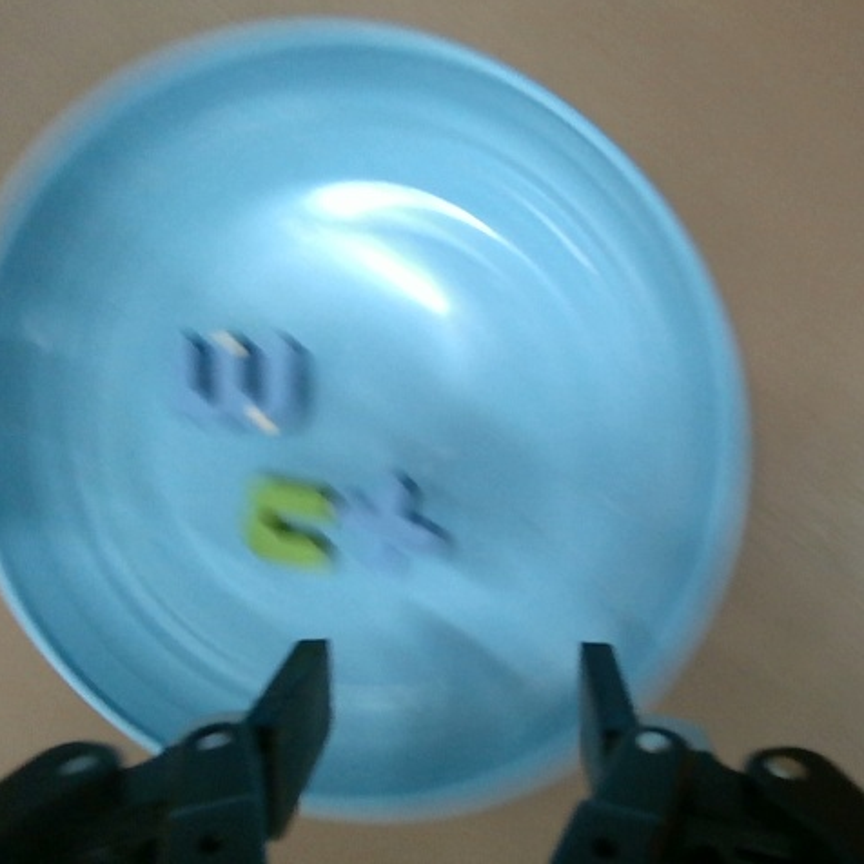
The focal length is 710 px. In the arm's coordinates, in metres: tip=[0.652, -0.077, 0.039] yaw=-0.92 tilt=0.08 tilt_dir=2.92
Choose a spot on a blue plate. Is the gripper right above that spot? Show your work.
Blue plate: at (636, 284)
Spot straight below the gripper: (467, 635)
Error right in the picture: about 0.046 m
Error up in the picture: about 0.096 m
Picture right, in the arm's axes = (cos(yaw), sin(yaw)) = (cos(-0.92), sin(-0.92)) = (0.606, -0.796)
Picture up, in the arm's axes = (-sin(yaw), cos(yaw)) = (0.796, 0.606)
Move = error right * picture right + error up * picture up = 0.046 * (0.606, -0.796) + 0.096 * (0.796, 0.606) = (0.104, 0.022) m
New position = tip + move = (0.652, -0.077) + (0.104, 0.022) = (0.756, -0.055) m
Length of the move = sqrt(0.104^2 + 0.022^2) = 0.106 m
Lined up (within 0.02 m)? 0.106 >= 0.02, so no
